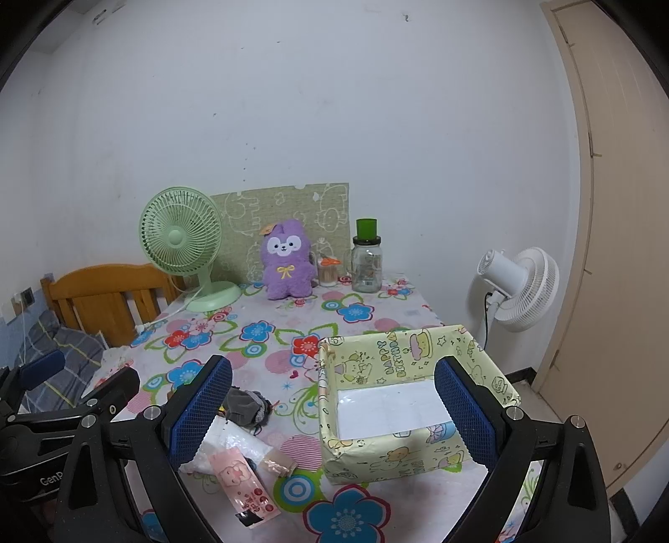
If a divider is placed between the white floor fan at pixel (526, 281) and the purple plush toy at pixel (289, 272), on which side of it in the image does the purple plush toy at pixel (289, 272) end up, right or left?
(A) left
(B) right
(A) left
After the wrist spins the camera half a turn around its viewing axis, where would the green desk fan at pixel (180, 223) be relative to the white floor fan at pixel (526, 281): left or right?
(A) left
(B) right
(B) right
